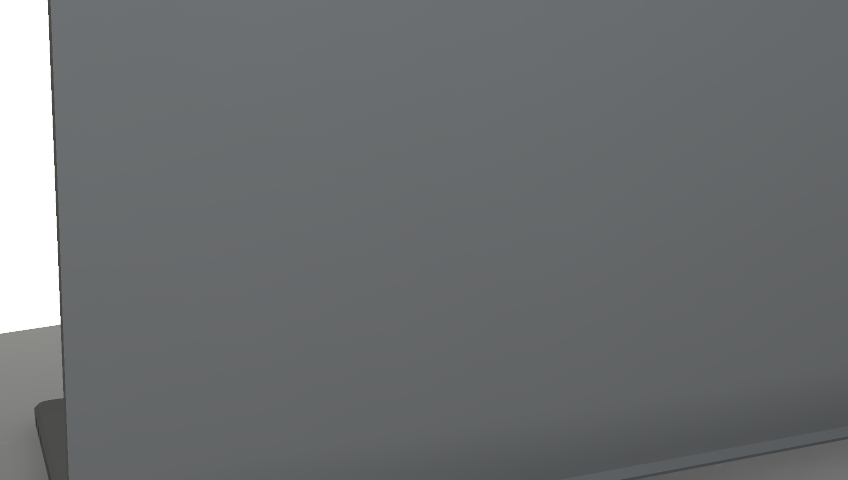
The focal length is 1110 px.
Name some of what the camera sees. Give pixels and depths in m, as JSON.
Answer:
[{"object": "laptop", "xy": [446, 237], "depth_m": 0.342}]

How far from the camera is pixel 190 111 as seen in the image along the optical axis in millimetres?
285

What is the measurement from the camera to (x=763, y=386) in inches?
17.71

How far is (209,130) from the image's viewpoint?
29.1cm

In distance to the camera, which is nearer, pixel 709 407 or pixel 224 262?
pixel 224 262

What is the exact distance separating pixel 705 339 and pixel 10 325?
2.292 meters

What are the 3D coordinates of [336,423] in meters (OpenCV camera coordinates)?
(-0.029, 0.062, 0.373)

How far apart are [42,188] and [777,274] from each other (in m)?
2.327

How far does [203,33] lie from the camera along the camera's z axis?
27.4 cm

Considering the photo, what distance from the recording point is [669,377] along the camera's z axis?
0.424 meters

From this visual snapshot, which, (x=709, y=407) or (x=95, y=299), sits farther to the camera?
(x=709, y=407)

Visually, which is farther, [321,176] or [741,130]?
[741,130]

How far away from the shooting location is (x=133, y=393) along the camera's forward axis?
334 mm

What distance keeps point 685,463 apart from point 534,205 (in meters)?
0.170

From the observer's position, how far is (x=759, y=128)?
1.190ft

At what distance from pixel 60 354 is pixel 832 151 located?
556 millimetres

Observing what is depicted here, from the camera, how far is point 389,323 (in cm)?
35.5

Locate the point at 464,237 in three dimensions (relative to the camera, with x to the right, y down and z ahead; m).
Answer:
(0.013, -0.001, 0.345)
